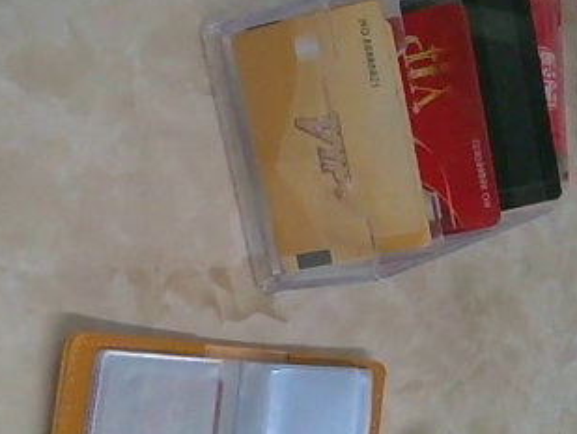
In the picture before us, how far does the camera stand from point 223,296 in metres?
0.28

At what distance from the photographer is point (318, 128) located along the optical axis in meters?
0.28

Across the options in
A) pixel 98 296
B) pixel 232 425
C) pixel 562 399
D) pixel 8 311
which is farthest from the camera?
pixel 562 399

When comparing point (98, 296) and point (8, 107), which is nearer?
point (8, 107)

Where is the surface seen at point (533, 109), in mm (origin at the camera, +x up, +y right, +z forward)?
(43, 98, 313)

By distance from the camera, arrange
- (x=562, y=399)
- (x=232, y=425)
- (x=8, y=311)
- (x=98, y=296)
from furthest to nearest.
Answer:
1. (x=562, y=399)
2. (x=232, y=425)
3. (x=98, y=296)
4. (x=8, y=311)

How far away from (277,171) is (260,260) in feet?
0.12

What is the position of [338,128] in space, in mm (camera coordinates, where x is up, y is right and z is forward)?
(33, 18, 276)

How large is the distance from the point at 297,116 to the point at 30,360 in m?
0.13

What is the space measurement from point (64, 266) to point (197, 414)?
7.1 cm

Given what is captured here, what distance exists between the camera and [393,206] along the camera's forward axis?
0.28 meters

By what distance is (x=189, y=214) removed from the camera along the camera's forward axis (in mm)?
266

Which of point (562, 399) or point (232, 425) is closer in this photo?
point (232, 425)

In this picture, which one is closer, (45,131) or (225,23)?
(45,131)

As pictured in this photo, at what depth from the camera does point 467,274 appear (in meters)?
0.40

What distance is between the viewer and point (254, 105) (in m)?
0.28

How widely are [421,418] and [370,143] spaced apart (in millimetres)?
154

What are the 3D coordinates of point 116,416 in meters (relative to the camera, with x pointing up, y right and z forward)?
(-0.064, -0.055, 0.231)

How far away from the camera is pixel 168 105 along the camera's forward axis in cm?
26.2

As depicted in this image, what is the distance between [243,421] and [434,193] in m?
0.11

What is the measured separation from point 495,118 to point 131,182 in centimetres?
14.8

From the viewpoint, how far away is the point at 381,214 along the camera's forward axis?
280 mm

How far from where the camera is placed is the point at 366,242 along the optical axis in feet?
0.92
